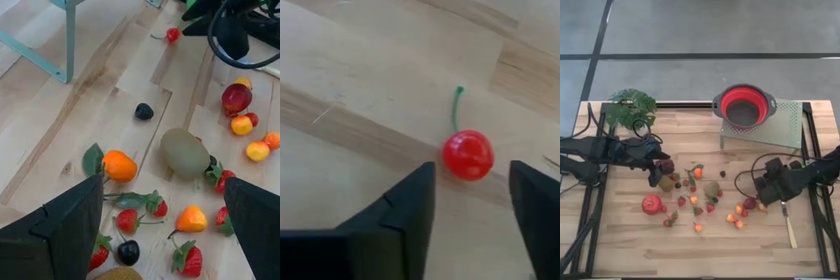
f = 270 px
In this image, is the shiny red cherry at (467,154) less than 0.06 meters from the tips of the fingers? Write 1 for yes and 0 for no. Answer: 1
